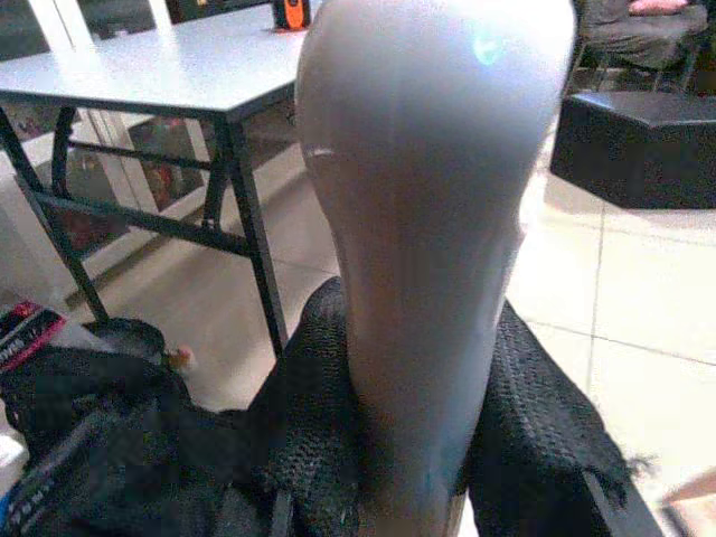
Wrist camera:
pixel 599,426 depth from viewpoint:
6.0 cm
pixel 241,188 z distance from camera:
57.9 cm
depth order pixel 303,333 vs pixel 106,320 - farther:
pixel 106,320
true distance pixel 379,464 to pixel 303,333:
2.2 cm
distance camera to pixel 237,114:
48.3 cm
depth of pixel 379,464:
6.6 cm
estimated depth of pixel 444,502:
6.8 cm
